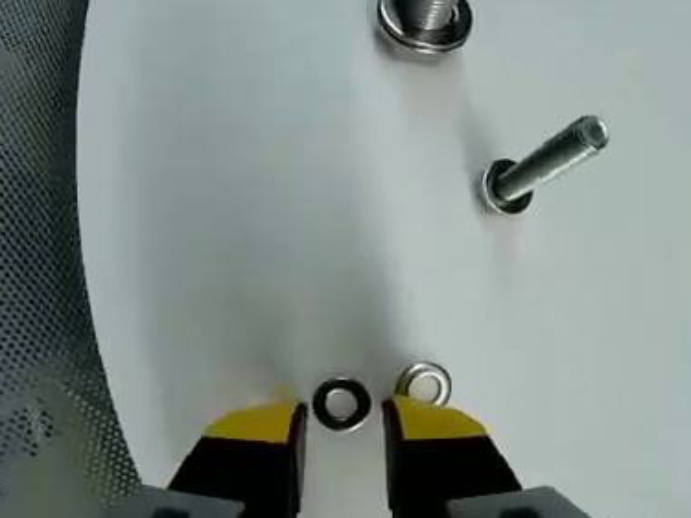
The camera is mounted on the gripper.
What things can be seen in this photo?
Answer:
Bolts, small rings, gripper fingers, a white surface
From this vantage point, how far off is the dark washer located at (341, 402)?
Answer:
I'd say 12.8 cm.
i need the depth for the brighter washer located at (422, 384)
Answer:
I'd say 12.9 cm.
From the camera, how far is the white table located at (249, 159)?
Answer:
Maybe 13.3 cm.
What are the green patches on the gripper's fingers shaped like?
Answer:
They're yellow, not green, with curved tops
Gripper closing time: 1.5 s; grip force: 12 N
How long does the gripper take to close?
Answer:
The gripper takes 1.5 s to close.
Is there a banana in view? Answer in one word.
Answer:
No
